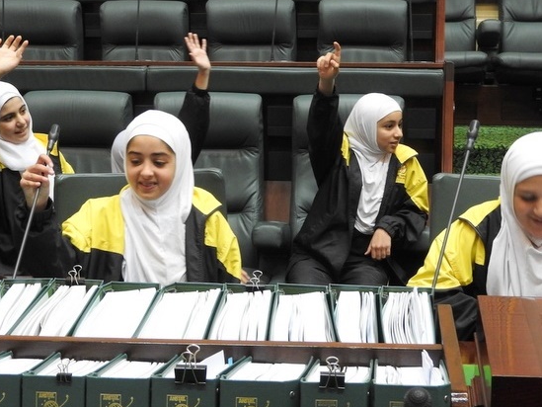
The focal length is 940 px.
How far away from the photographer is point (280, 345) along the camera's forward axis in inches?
48.7

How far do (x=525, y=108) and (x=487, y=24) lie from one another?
0.46 meters

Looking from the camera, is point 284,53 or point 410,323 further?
point 284,53

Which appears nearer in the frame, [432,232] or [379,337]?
[379,337]

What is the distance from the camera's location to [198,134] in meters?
2.82

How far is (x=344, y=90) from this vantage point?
127 inches

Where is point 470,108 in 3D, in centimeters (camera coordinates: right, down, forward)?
(94, -45, 440)

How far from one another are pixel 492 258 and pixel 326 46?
2.23 metres

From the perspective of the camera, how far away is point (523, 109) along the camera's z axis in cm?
438

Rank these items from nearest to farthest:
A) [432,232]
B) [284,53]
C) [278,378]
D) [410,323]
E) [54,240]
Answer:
[278,378] < [410,323] < [54,240] < [432,232] < [284,53]

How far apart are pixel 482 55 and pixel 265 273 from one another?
190 cm

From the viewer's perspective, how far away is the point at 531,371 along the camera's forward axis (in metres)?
1.07

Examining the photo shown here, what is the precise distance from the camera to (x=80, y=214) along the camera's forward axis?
7.45 feet

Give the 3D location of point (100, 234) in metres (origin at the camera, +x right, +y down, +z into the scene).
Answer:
(-0.41, 0.07, 2.24)

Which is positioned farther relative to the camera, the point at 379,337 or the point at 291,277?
the point at 291,277

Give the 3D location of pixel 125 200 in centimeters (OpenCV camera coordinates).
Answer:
(-35, -1, 228)

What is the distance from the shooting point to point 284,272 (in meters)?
2.96

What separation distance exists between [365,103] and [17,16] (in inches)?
76.4

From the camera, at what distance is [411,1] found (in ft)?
13.1

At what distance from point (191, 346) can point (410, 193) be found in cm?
182

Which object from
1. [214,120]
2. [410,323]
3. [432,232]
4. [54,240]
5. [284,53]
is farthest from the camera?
[284,53]

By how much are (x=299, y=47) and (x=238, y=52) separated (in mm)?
287

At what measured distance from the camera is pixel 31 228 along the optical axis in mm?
2161
